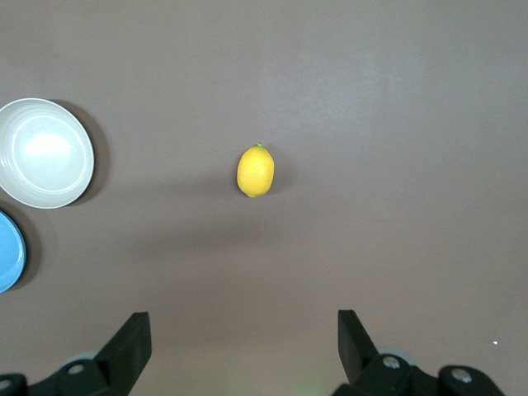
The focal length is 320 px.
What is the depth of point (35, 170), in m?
0.60
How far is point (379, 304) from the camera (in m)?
0.62
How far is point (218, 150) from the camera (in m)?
0.58
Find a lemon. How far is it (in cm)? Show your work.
Position in the image: (256, 172)
Edges: (253, 197), (258, 143)
Size in pixels = √((258 − 253)² + (197 − 143)²) = 54 px
Real size ≈ 9.0 cm
Depth = focal length × real size ÷ size in pixels = 320 × 9.0 ÷ 54 = 53.3 cm
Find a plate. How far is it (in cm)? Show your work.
Position in the image: (46, 152)
Edges: (47, 101), (47, 208)
Size in pixels = 208 − 101 = 107 px
Real size ≈ 19.8 cm
Depth = focal length × real size ÷ size in pixels = 320 × 19.8 ÷ 107 = 59.2 cm
